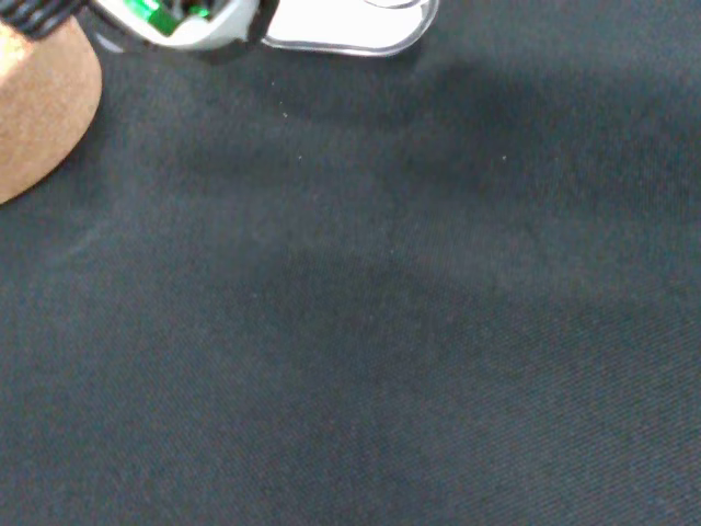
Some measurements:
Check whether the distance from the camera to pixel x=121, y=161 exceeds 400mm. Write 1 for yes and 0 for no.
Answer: 0
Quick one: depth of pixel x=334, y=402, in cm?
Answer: The depth is 14cm.
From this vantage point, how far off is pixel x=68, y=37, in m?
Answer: I'd estimate 0.18m.
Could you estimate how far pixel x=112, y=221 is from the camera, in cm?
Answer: I'd estimate 17cm.
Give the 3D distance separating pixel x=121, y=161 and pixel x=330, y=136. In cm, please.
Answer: About 6cm apart.
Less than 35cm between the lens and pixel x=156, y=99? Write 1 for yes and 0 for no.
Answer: 1
